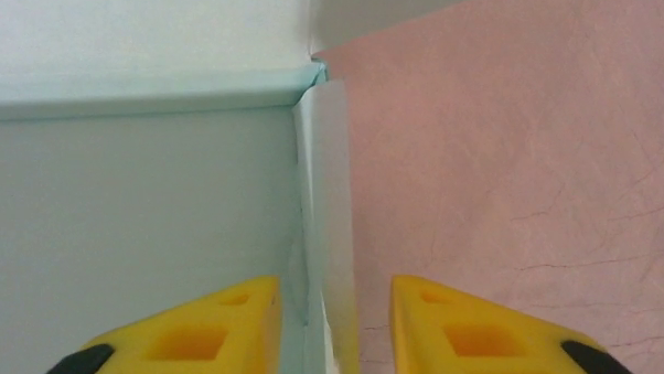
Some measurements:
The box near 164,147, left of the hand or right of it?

left

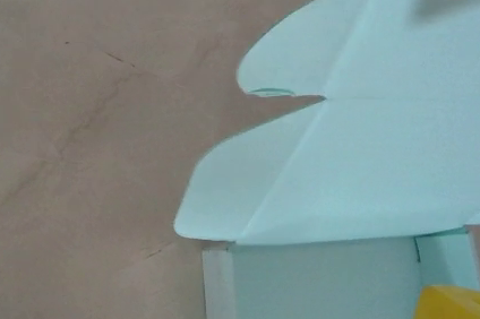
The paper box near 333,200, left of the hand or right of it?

right

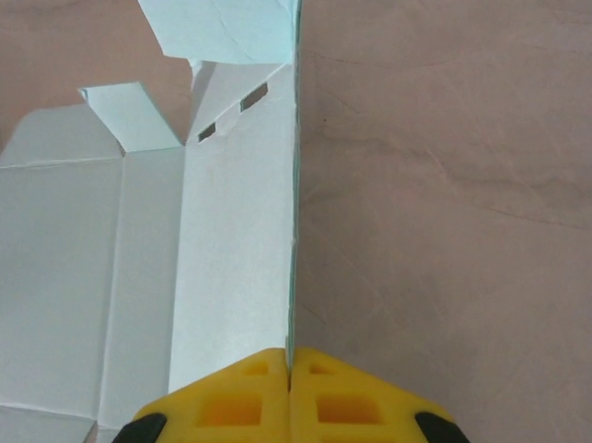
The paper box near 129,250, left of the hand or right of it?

left

